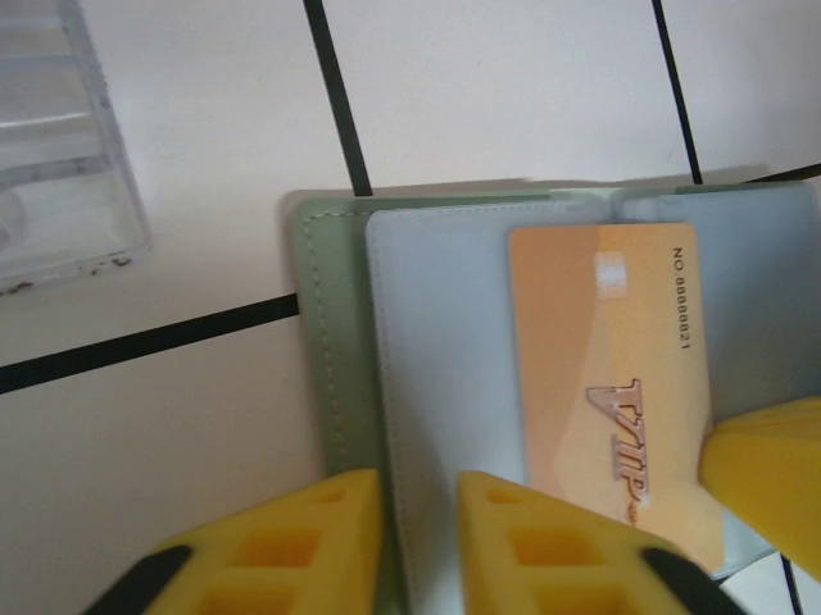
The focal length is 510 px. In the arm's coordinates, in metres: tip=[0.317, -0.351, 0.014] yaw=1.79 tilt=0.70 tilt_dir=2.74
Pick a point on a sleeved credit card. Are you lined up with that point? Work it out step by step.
Sleeved credit card: at (606, 295)
Spot straight below the gripper: (415, 494)
Gap right in the image ≈ 0.047 m
Gap up in the image ≈ 0.040 m
Image right, in the arm's axes = (cos(yaw), sin(yaw)) = (cos(1.79), sin(1.79)) = (-0.217, 0.976)
Image up, in the arm's axes = (-sin(yaw), cos(yaw)) = (-0.976, -0.217)
Move = gap right · image right + gap up · image up = 0.047 · (-0.217, 0.976) + 0.040 · (-0.976, -0.217) = (-0.049, 0.037) m
Goal = tip + move = (0.317, -0.351) + (-0.049, 0.037) = (0.268, -0.314) m
Distance to move = √((-0.049)² + 0.037²) = 0.061 m
Lined up (within 0.02 m)? 0.061 ≥ 0.02, so no
